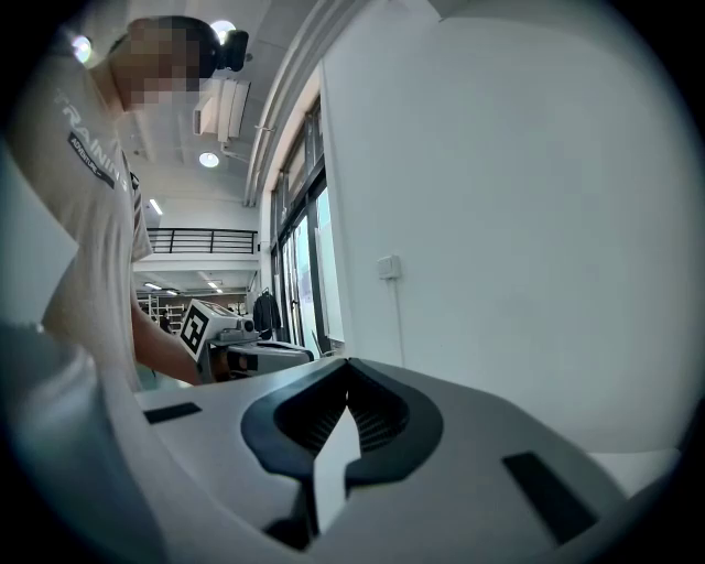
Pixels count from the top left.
Verify: pixel (349, 306) has smaller depth from the camera than the wall switch at pixel (388, 266). (Y/N) N
Quick one: depth of pixel (311, 323)? Tell me briefly. In this image, the depth of pixel (311, 323) is roughly 2.07m.
Estimate the distance between the camera and pixel (231, 171). Tell me briefly. The estimated depth of pixel (231, 171) from the camera is 3.88m.
Is pixel (500, 255) further back in the scene than pixel (461, 281)? (Y/N) N
Can you tell if pixel (333, 300) is closer to the camera than pixel (220, 251)? (Y/N) Y
If you measured straight from the wall switch at pixel (388, 266) to pixel (231, 171) with a ruler, what would you get? Use a full sentence. A string stretched from the wall switch at pixel (388, 266) to pixel (231, 171) would measure 5.99m.
What's the length of the vector from pixel (500, 255) to pixel (220, 251)? Tell me briefly. Taking depth into account, pixel (500, 255) and pixel (220, 251) are 5.75m apart.
